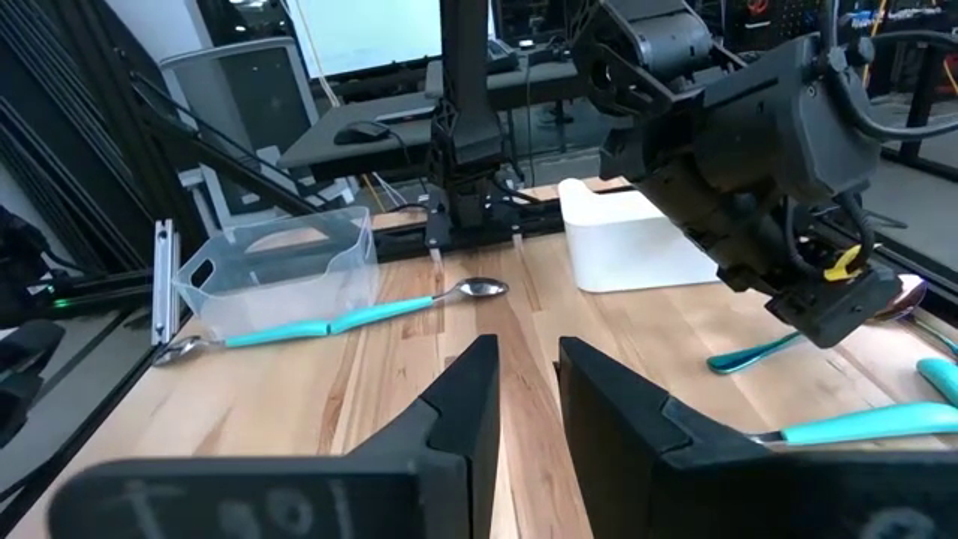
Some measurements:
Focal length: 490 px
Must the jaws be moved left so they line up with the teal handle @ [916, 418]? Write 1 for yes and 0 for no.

0

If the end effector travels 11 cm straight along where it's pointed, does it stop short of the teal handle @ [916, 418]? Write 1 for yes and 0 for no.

1

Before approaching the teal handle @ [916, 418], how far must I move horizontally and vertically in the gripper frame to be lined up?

right 25.5 cm, down 13.6 cm

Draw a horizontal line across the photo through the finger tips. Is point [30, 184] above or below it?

above

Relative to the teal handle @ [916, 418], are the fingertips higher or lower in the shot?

higher

